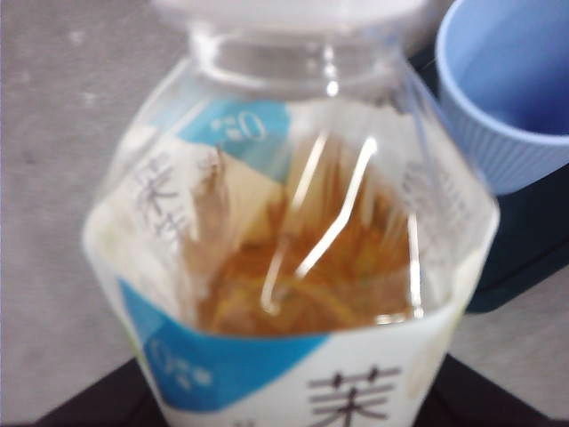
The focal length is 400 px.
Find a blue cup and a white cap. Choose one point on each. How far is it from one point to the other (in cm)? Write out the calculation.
Blue cup: at (502, 49), depth ≈ 20.5 cm
White cap: at (283, 15), depth ≈ 28.9 cm
Difference in the image plane ≈ 12.7 cm
Depth difference = 28.9 − 20.5 = 8.4 cm
Total distance = √(difference in the image plane² + depth difference²) = √(12.7² + 8.4²) = 15.2 cm
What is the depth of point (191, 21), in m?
0.35
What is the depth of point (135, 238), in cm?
25.2
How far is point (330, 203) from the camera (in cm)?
22.7
